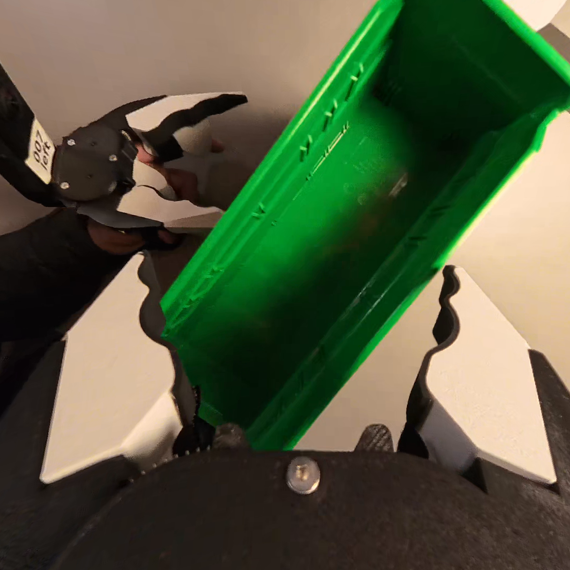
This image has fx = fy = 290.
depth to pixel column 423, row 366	74 millimeters
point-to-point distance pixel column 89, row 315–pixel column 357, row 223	194 millimeters
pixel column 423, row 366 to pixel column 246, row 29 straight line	370 millimeters
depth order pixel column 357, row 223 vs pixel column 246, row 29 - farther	Pixel column 246, row 29
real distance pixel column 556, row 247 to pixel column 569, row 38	208 millimeters
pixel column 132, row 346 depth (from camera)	83 millimeters
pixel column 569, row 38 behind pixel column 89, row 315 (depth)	163 millimeters
